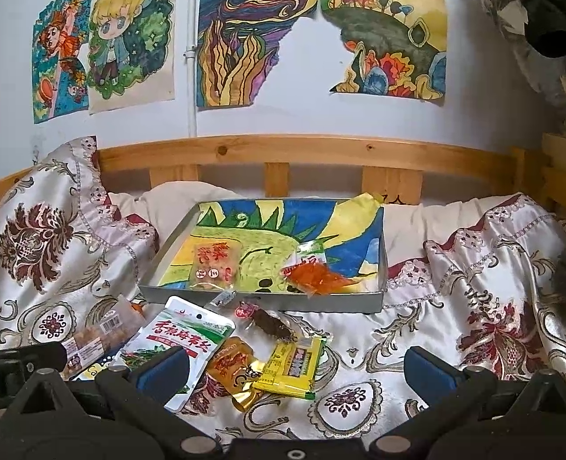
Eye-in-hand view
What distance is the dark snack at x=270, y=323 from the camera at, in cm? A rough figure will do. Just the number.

37

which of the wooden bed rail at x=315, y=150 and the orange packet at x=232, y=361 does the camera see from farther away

wooden bed rail

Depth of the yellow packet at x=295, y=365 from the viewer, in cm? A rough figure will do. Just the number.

32

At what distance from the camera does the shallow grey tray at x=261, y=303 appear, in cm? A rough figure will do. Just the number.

42

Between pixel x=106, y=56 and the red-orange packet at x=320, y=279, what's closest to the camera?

red-orange packet at x=320, y=279

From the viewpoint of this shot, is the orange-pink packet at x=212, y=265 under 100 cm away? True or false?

true

